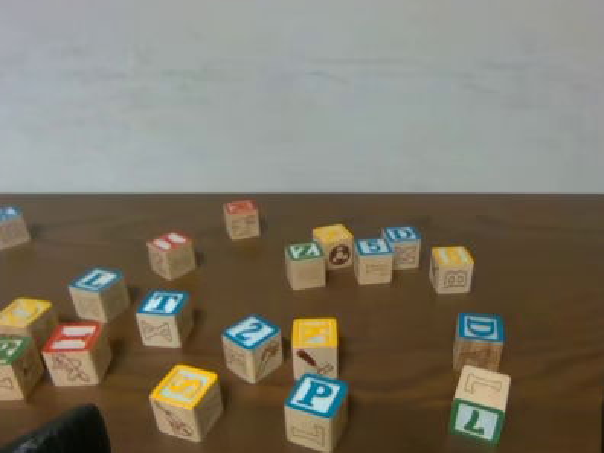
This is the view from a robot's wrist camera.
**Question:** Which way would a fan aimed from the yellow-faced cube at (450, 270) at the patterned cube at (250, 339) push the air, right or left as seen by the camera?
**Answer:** Left.

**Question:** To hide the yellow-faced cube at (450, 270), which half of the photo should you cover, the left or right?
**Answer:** Right.

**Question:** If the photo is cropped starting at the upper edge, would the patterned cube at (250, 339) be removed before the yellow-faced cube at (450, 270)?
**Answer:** No.

